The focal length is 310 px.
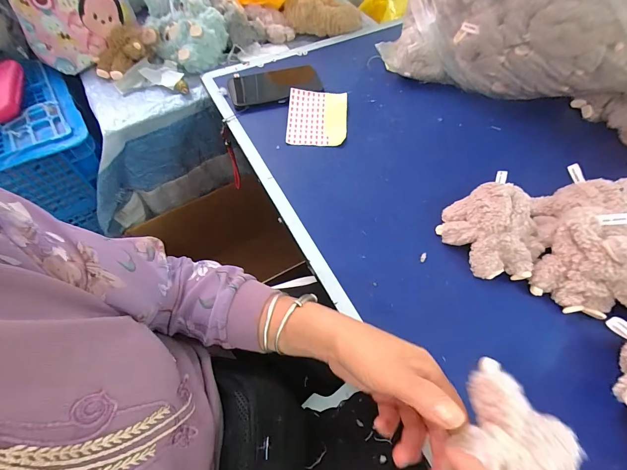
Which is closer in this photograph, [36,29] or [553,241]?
[553,241]

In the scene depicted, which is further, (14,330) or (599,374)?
(599,374)

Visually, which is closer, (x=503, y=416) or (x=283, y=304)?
(x=503, y=416)

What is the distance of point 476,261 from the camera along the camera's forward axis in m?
0.392

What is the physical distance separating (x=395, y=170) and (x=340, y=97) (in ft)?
0.632

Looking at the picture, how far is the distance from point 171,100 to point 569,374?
0.724 m

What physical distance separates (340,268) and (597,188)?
13.75 inches

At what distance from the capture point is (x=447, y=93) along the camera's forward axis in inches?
23.06

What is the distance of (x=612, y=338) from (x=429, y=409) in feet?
0.994

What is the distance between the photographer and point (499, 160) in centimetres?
50.8

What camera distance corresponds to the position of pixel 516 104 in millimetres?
559

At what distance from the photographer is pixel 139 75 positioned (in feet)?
1.893

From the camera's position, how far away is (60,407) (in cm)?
18.7

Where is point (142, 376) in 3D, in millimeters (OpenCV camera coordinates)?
(-133, 111, 242)

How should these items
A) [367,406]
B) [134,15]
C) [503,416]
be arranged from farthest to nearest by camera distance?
[134,15] > [367,406] > [503,416]

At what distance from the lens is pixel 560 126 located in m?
0.556

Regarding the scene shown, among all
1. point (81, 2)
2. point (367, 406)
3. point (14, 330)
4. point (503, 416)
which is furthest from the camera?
point (81, 2)

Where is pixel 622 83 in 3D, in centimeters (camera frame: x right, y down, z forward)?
(46.4, -22.8, 46.5)

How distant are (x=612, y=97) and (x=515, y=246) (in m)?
0.402

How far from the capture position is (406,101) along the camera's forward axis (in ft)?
1.884

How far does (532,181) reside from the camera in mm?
507

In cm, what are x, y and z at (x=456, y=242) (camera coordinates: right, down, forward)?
(18.8, 1.0, 40.8)

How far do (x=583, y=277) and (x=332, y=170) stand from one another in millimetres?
338
